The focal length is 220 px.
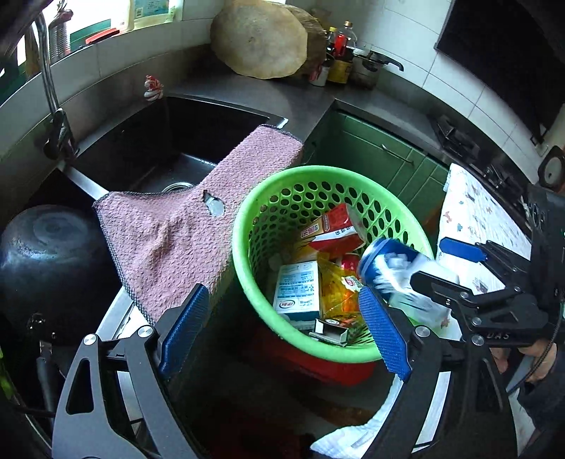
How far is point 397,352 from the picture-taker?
69mm

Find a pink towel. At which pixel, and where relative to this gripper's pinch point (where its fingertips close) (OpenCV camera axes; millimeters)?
[184, 233], offset (-119, -28, 109)

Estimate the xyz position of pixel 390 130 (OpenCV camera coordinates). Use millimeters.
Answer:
(361, -335, 628)

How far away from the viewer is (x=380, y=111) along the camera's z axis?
2.132ft

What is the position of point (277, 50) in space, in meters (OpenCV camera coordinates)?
(-0.022, -0.549, 0.506)

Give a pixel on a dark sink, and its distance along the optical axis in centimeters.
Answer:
[159, 141], 51.5 centimeters

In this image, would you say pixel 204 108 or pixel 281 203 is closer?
pixel 281 203

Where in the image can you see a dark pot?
(46, 254)

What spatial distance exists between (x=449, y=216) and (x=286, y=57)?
64.1 centimetres

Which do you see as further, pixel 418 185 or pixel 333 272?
pixel 418 185

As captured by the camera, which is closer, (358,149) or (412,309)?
(412,309)

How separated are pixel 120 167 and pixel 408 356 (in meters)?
0.62

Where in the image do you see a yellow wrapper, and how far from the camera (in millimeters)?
(335, 290), 303 millimeters

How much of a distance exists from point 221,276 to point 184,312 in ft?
0.46

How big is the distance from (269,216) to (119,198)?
23.1 cm

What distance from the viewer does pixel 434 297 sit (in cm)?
12.8

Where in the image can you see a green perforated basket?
(254, 215)

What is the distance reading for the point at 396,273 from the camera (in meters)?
0.19

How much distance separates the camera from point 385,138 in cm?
65.4

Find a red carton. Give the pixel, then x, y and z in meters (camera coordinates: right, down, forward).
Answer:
(332, 230), at (0.071, 0.003, 0.318)

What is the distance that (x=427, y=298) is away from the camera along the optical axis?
0.16 metres

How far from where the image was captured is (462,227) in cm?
35.0

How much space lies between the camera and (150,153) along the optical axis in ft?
1.65
